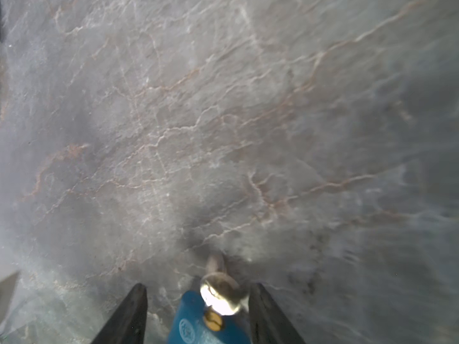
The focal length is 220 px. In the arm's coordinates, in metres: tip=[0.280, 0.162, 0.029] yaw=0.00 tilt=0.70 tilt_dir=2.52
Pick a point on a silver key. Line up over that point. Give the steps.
Silver key: pixel (220, 298)
Spot straight below the gripper: (209, 281)
Error right in the picture ≈ 0.007 m
Error up in the picture ≈ -0.005 m
Picture right, in the arm's axes = (cos(yaw), sin(yaw)) = (cos(0.00), sin(0.00)) = (1.000, 0.000)
Picture up, in the arm's axes = (-sin(yaw), cos(yaw)) = (0.000, 1.000)
Move = error right · picture right + error up · picture up = 0.007 · (1.000, 0.000) + (-0.005) · (0.000, 1.000) = (0.007, -0.005) m
Target = tip + move = (0.280, 0.162) + (0.007, -0.005) = (0.287, 0.157) m
Distance to move = √(0.007² + (-0.005)²) = 0.009 m
Lined up before the move (within 0.02 m)? 0.009 < 0.02, so yes
